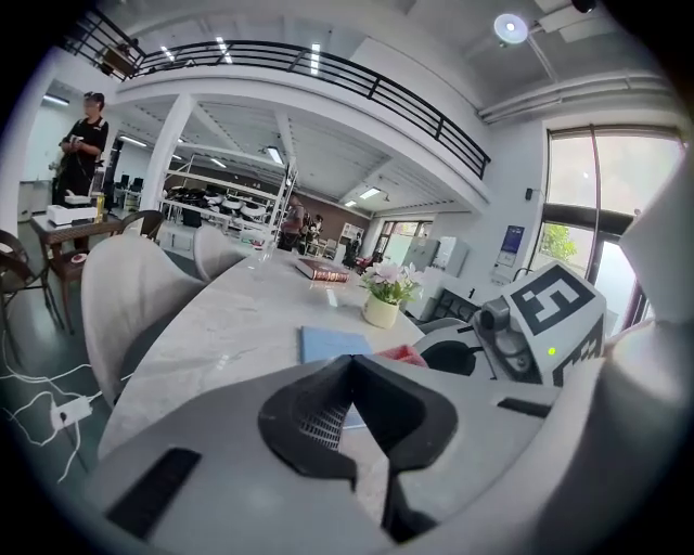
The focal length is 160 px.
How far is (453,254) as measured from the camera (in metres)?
2.705

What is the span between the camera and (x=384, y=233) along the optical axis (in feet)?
16.926

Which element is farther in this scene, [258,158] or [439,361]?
[258,158]

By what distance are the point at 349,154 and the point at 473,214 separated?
2811 mm

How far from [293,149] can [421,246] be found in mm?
3755

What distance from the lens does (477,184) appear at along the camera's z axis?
2.268m

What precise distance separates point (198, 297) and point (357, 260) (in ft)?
16.451

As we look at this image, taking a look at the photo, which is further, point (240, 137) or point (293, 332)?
point (240, 137)

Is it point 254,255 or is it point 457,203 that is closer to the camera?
point 254,255

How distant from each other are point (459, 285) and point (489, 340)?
329.4 cm

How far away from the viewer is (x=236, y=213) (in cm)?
195.4

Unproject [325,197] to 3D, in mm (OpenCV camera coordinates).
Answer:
(-721, -2551, 5049)

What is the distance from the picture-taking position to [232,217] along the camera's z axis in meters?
1.846

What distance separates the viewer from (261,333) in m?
0.280

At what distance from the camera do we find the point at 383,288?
1.610 ft

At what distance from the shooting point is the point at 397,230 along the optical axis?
4.959 m

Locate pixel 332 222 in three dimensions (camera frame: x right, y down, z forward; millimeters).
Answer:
(-508, -1731, 5204)

